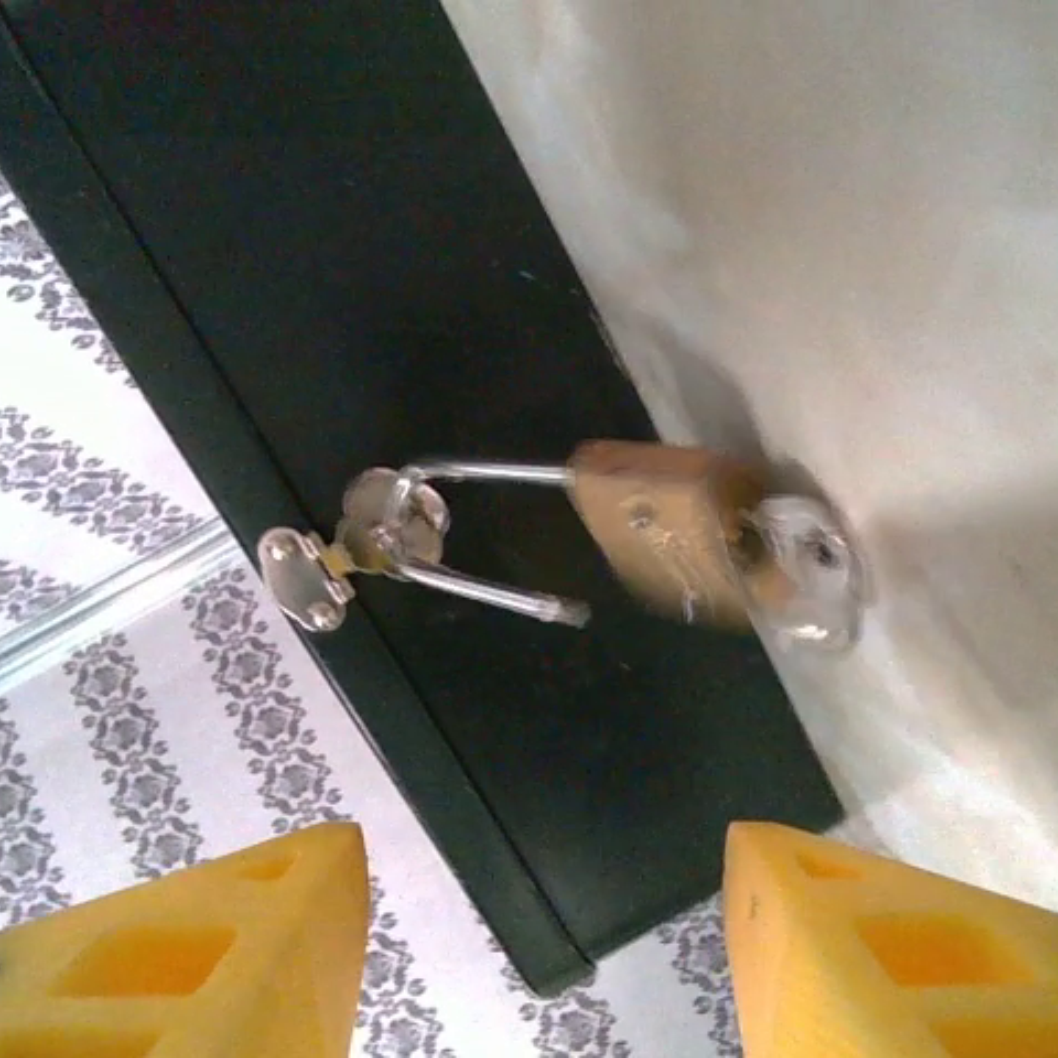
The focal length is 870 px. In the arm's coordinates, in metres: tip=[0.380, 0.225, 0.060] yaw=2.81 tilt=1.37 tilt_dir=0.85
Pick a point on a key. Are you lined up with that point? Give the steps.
Key: pixel (805, 578)
Where the gripper would land, going straight down: (950, 646)
Error right in the picture ≈ -0.009 m
Error up in the picture ≈ -0.022 m, ignoring height (the point only appears above the landing spot because of the viewpoint)
Picture right, in the arm's axes = (cos(yaw), sin(yaw)) = (cos(2.81), sin(2.81)) = (-0.946, 0.326)
Picture up, in the arm's axes = (-sin(yaw), cos(yaw)) = (-0.326, -0.946)
Move = error right × picture right + error up × picture up = -0.009 × (-0.946, 0.326) + (-0.022) × (-0.326, -0.946) = (0.016, 0.018) m
New position = tip + move = (0.380, 0.225) + (0.016, 0.018) = (0.396, 0.243) m
Length of the move = √(0.016² + 0.018²) = 0.024 m
Lined up (within 0.02 m)? 0.024 ≥ 0.02, so no
